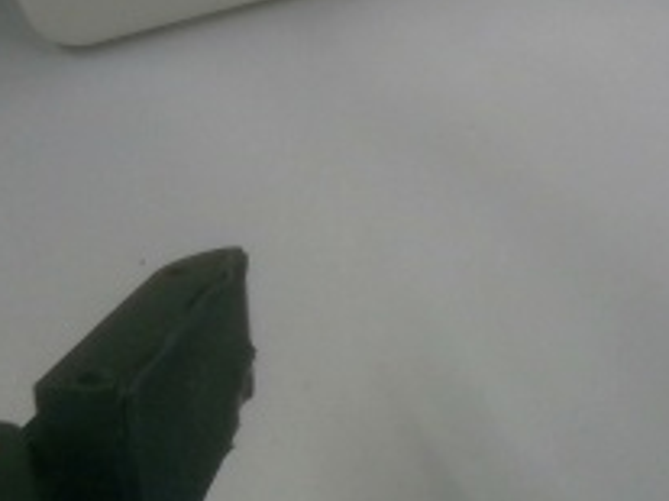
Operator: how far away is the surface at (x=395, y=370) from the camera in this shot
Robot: It's roughly 7.5 inches from the lens.
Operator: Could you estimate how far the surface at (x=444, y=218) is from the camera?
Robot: 8.9 inches or so.
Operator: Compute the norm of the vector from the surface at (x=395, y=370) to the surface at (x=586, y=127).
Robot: It's about 4.8 inches.
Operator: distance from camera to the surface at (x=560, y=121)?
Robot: 9.9 inches from the camera.
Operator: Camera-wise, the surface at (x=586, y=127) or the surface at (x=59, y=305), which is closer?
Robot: The surface at (x=59, y=305) is the nearer one.
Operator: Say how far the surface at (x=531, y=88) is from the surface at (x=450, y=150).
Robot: Somewhere around 1.9 inches.
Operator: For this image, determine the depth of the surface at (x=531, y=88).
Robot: Close to 10.4 inches.
